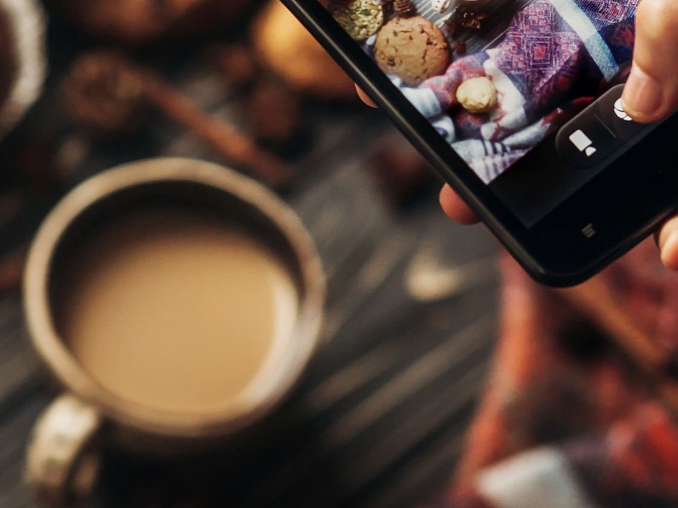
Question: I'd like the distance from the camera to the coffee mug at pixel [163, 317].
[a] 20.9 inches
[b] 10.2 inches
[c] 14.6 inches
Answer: [c]

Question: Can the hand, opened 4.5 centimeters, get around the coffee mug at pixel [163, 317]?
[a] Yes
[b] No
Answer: [b]

